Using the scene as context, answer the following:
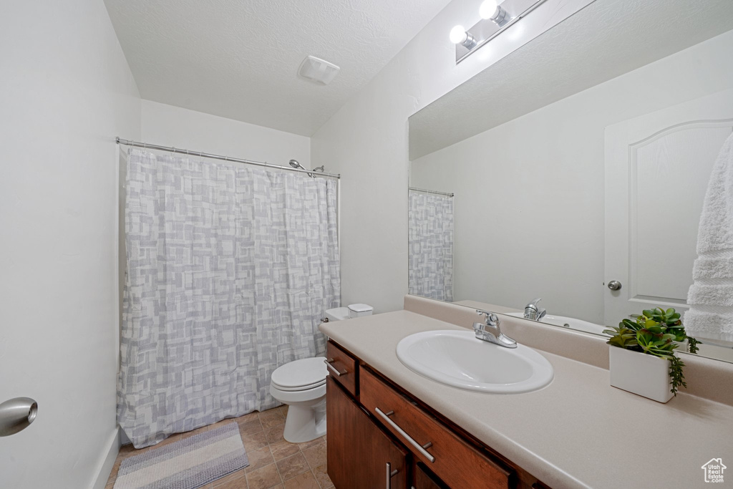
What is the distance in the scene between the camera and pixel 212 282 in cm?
191

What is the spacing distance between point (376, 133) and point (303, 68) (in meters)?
0.65

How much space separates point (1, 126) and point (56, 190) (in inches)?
12.4

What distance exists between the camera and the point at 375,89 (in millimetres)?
1871

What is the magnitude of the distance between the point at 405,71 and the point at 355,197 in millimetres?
909

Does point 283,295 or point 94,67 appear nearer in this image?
point 94,67

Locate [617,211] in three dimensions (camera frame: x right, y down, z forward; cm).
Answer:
(77, -10, 83)

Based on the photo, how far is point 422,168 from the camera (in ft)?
4.89

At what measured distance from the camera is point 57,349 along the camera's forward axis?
928mm

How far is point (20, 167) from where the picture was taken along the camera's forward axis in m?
0.75

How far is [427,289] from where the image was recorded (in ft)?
4.84

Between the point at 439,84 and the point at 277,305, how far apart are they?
1834 millimetres

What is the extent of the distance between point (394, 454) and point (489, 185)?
1070 millimetres

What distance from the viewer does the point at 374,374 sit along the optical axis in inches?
36.1

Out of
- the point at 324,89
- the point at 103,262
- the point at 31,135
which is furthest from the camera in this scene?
the point at 324,89

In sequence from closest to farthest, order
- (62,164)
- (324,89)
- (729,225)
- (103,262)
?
(729,225) → (62,164) → (103,262) → (324,89)

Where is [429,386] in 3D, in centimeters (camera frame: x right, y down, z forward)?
(16, 37, 70)

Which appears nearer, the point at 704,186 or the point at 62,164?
the point at 704,186

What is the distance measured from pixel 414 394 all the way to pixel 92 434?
5.14ft

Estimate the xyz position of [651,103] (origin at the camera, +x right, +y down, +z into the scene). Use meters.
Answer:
(0.80, -0.39, 0.76)

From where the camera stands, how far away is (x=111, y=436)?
1.52 metres

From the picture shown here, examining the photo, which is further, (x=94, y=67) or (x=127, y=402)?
(x=127, y=402)

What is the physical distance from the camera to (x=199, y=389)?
1848mm
